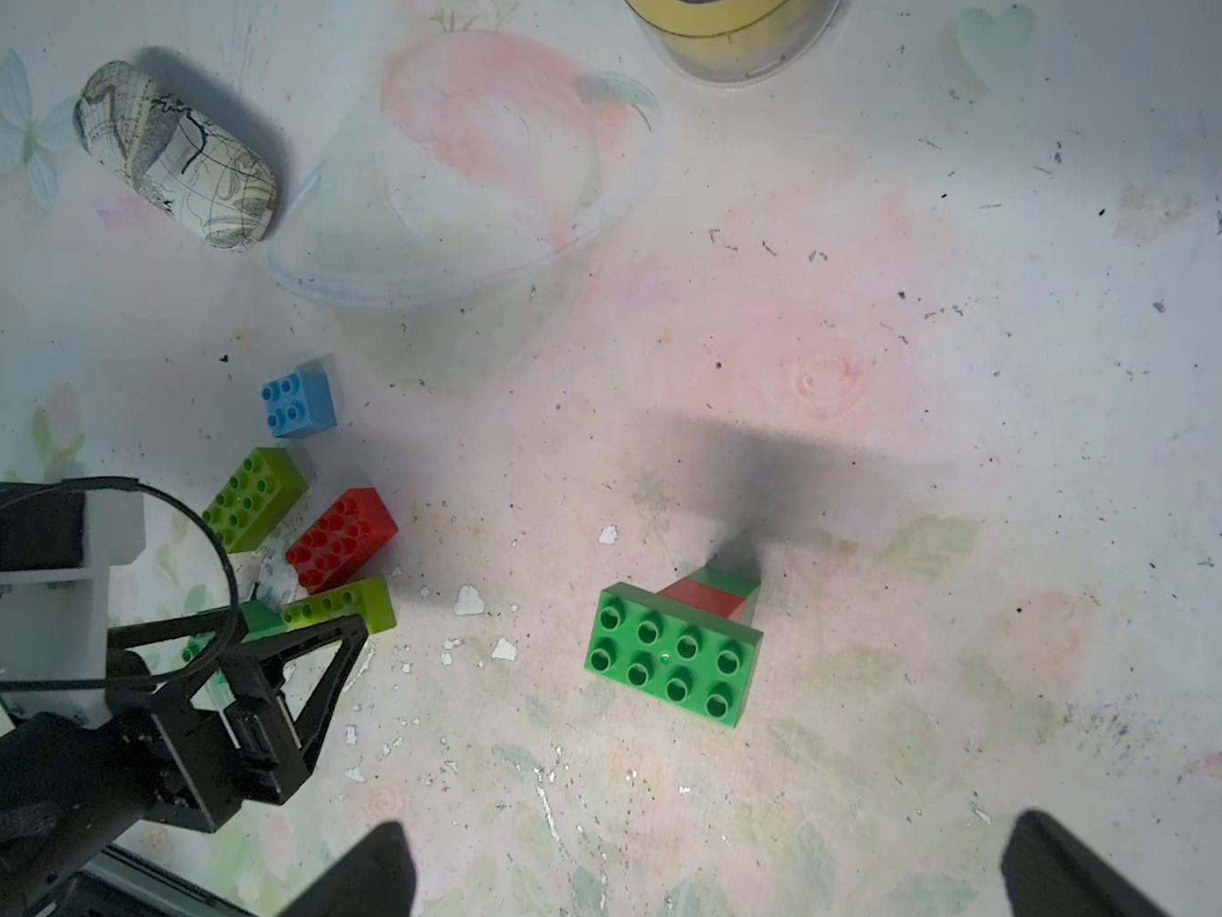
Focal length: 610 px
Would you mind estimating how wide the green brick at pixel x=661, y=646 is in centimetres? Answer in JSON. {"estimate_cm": 3.5}
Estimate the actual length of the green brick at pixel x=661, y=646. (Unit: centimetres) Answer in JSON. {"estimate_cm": 6.2}
